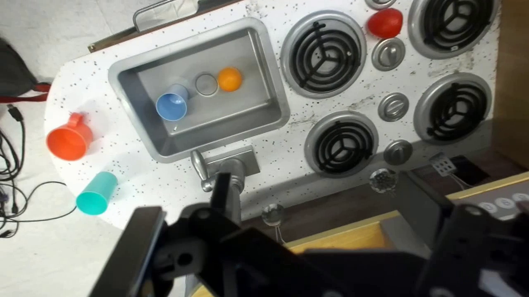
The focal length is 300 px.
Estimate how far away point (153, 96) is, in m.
0.54
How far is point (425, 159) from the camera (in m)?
0.57
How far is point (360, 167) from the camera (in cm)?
55.3
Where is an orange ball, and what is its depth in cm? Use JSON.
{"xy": [230, 77], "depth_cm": 50.1}
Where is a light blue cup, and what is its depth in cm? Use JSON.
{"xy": [92, 199], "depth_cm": 47.7}
